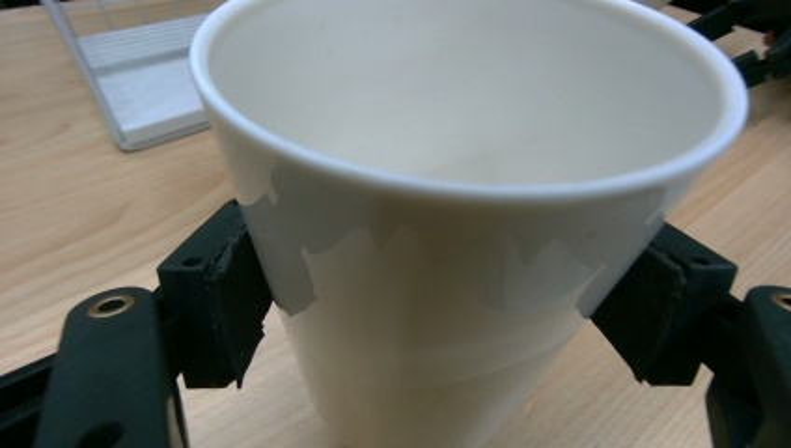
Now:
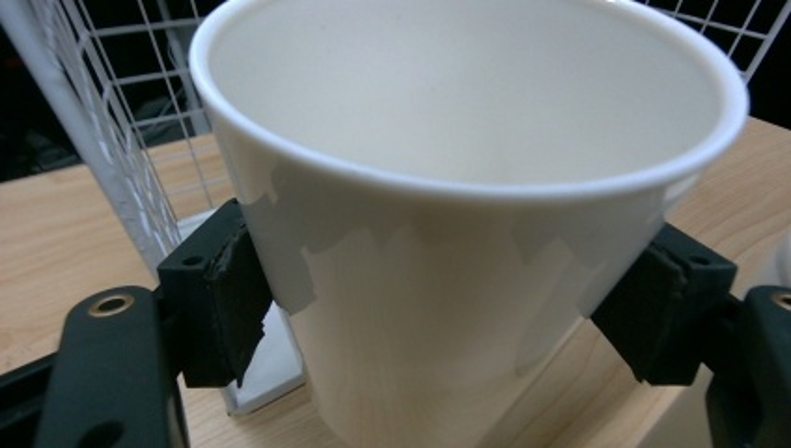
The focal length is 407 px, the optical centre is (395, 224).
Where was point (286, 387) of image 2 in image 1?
[169, 128]
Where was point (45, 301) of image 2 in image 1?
out of view
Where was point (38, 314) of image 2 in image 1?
out of view
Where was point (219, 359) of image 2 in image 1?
on the gripper
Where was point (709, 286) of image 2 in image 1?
on the gripper
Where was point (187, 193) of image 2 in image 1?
[95, 32]
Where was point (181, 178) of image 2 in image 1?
[90, 23]
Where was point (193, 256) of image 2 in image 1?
on the gripper
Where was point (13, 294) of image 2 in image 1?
out of view
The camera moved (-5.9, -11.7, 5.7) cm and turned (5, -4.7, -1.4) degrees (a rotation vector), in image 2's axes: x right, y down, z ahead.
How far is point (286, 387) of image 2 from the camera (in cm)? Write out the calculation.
In image 1: (169, 128)
Lens distortion: small
Corrected for the turn = (169, 128) rotated by (-5, 4.7, 1.4) degrees = (216, 163)
Parallax in y = 163 - 387 = -224 px
Pixels from centre = 163 - 224 = -61 px
Depth = (focal length * move down - pixels from centre * move ahead) / parallax = (407 * (-11.7) - (-61) * 5.7) / (-224) = (-4761.9 - (-347.7)) / (-224) = -4414.2 / (-224) = 19.7 cm
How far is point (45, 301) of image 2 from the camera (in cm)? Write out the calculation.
In image 1: out of view, so can't triangulate
Estimated depth: about 24.5 cm
